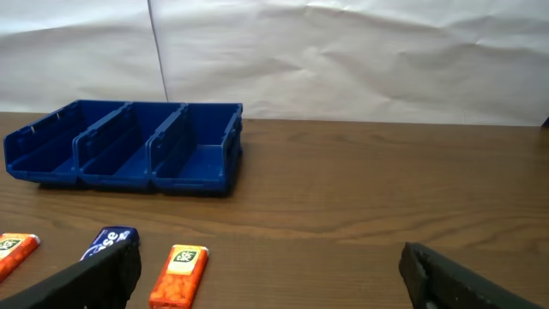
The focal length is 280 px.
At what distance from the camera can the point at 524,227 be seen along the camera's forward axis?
0.340 meters

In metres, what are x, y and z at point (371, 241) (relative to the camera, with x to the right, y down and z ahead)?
(0.113, 0.096, 0.319)

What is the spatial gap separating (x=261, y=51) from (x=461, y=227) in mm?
421

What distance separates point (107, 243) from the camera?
0.287 meters

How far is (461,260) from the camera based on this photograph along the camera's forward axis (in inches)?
11.69

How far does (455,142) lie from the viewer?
0.530m

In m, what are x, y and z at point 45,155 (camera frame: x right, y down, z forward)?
(-0.334, -0.002, 0.410)

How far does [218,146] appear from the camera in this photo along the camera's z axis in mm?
502

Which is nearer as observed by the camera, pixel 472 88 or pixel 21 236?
pixel 21 236

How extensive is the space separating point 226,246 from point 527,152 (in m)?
0.552

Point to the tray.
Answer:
[197, 179]

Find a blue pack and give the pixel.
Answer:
[108,243]

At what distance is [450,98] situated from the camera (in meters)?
0.567

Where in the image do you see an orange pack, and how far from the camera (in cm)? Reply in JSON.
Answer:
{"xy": [179, 275], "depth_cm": 26.0}

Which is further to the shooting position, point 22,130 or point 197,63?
point 197,63

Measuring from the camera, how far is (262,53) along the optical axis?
1.724 feet

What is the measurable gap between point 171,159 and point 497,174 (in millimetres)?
500

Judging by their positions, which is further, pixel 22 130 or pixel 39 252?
pixel 22 130

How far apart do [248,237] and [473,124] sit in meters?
0.558

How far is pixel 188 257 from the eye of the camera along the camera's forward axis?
0.276m
